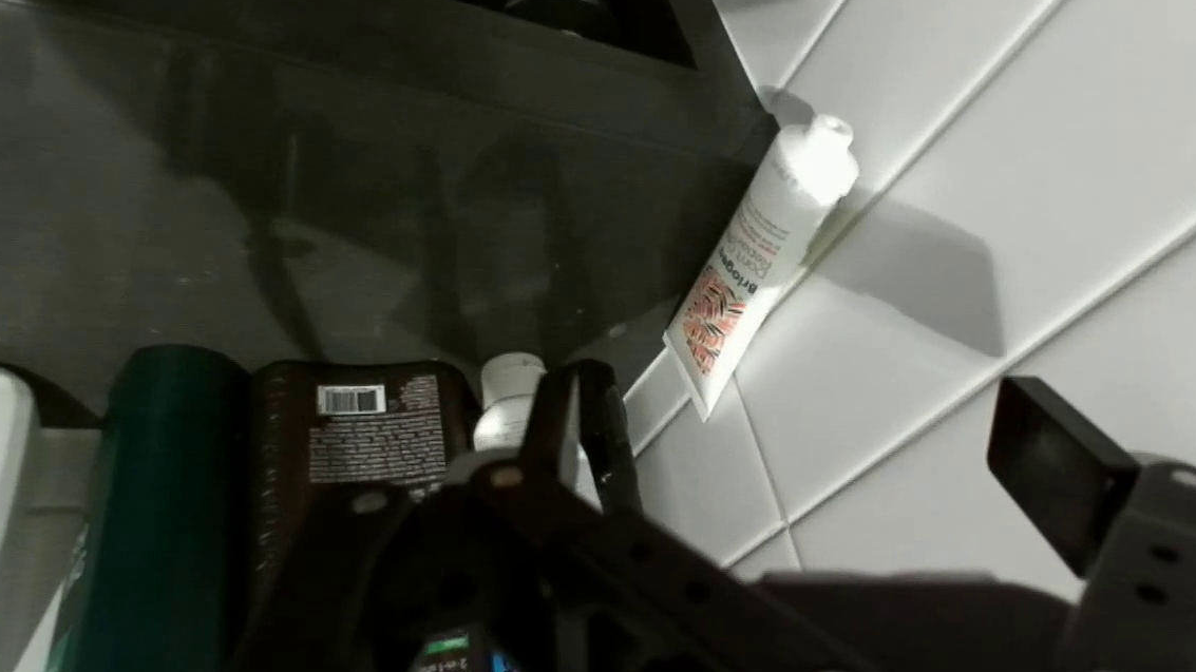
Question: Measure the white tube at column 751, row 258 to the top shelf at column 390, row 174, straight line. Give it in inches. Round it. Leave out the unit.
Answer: 5

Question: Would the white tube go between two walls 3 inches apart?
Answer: Yes

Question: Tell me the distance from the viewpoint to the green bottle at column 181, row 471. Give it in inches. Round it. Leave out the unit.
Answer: 10

